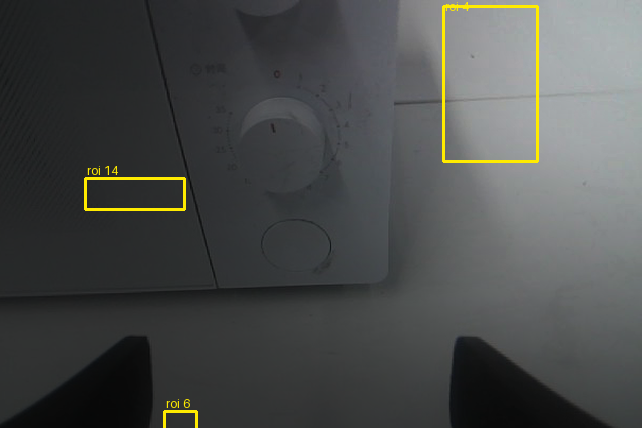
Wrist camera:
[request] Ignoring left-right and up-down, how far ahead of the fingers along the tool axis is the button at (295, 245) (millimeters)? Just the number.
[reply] 147
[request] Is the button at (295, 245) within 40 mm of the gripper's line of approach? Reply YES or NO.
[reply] YES
